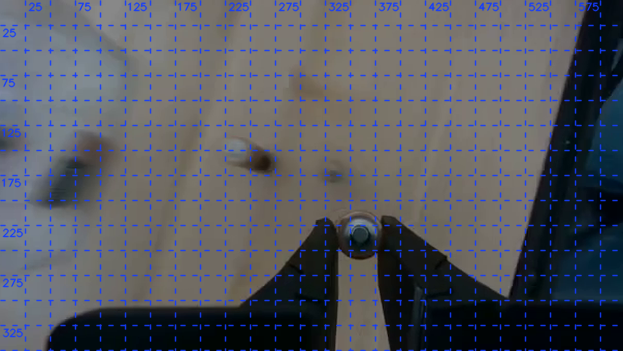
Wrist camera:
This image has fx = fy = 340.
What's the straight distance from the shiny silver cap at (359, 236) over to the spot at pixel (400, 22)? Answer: 15.8 cm.
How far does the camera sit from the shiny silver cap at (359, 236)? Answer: 9.2 cm.
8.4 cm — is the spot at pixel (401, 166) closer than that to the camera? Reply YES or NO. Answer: NO.
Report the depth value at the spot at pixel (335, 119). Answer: 19.9 cm.
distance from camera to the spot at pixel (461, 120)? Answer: 19.0 cm.
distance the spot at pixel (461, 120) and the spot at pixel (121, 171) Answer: 21.1 cm.
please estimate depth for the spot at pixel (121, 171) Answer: 21.3 cm.
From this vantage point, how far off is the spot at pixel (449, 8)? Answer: 19.6 cm.
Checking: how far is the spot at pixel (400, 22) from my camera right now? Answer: 19.9 cm.
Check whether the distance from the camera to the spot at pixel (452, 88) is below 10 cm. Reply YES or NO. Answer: NO.
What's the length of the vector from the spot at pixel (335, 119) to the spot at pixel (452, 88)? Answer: 7.0 cm.
